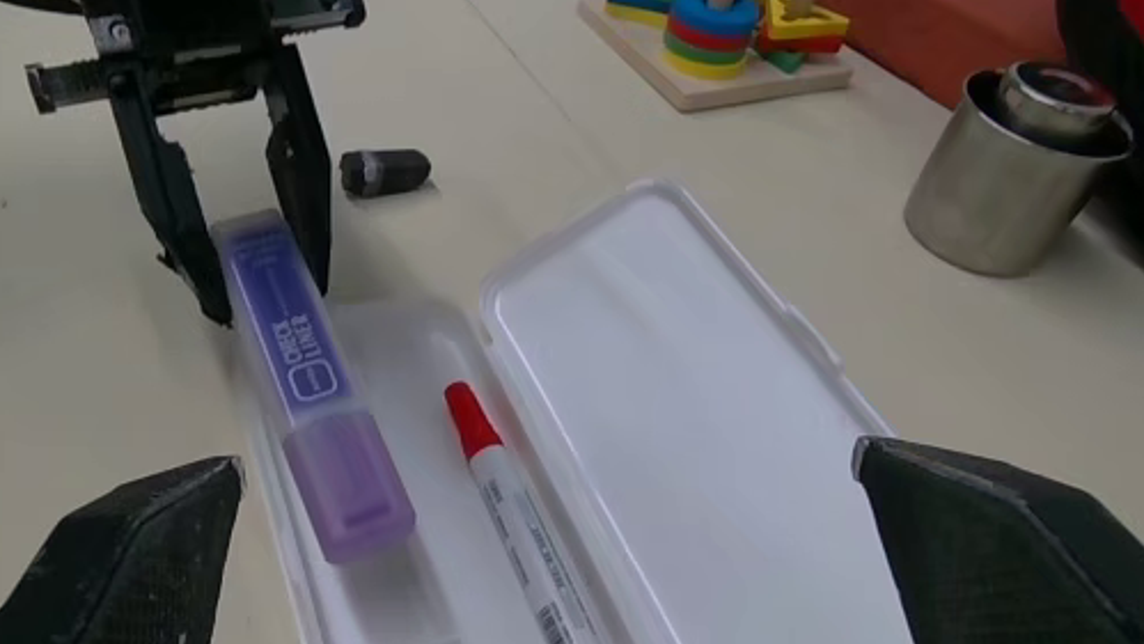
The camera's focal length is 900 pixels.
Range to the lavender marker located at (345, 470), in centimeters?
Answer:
25.7 centimeters
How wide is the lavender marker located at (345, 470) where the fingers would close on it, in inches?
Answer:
1.1 inches
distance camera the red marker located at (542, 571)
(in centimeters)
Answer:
27.9 centimeters
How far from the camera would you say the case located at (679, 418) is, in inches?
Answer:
11.6 inches
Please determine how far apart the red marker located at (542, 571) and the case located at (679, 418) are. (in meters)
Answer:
0.068 meters
